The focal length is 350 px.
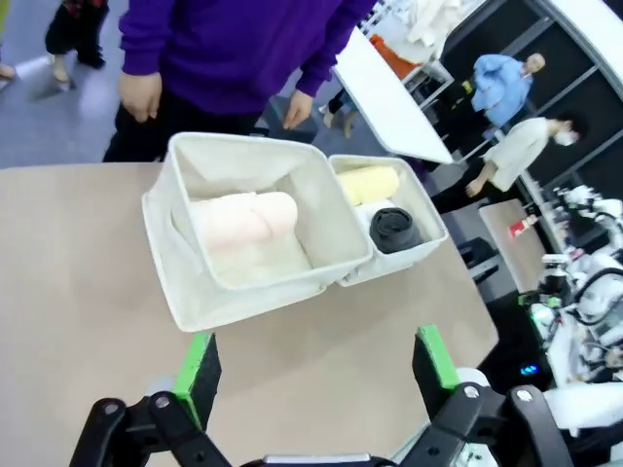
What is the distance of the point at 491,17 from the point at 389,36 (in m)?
2.595

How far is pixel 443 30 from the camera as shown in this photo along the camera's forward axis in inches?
71.97

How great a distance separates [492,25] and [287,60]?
425.8 cm

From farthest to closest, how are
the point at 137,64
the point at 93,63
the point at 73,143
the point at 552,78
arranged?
the point at 552,78
the point at 93,63
the point at 73,143
the point at 137,64

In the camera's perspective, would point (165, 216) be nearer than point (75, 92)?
Yes

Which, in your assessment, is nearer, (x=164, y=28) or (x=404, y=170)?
(x=164, y=28)

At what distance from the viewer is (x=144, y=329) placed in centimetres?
40.0

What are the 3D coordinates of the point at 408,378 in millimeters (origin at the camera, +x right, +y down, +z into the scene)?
(192, 275, 640)

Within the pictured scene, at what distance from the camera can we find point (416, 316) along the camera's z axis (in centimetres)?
75.0

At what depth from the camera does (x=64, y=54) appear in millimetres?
1291

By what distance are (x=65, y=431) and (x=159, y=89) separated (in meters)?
0.600

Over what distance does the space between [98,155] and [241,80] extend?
1097 millimetres

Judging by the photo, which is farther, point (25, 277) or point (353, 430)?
point (353, 430)

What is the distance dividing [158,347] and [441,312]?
0.667 m

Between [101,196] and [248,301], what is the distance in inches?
10.35

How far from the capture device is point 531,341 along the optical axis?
61.62 inches

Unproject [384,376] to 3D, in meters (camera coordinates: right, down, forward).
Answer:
(0.136, 0.251, 0.606)

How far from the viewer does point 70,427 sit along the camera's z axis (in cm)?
28.3

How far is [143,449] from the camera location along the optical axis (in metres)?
0.091

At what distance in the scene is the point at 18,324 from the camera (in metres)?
0.297

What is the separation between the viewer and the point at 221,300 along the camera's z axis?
1.241 feet

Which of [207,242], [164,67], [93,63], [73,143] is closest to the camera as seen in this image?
[207,242]

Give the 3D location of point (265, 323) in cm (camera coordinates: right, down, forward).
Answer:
(-6.8, 12.7, 51.7)
